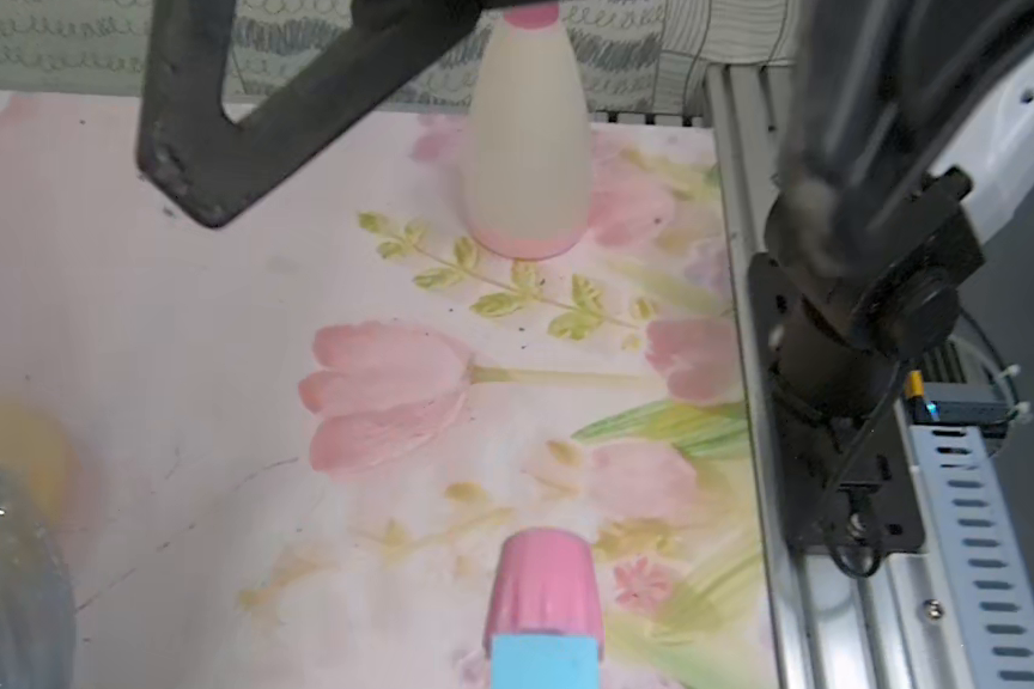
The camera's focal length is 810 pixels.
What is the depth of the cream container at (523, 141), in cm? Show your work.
Physical span ≈ 7.8 cm
Edges: (463, 135), (591, 130)
Span in pixels = sqrt((591 - 463)^2 + (135 - 130)^2) = 128 px
Distance from the camera = focal length * physical span / span in pixels = 810 * 7.8 / 128 = 49.4 cm
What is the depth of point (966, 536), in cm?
42.1
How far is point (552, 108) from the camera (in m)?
0.468
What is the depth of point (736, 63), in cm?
65.4
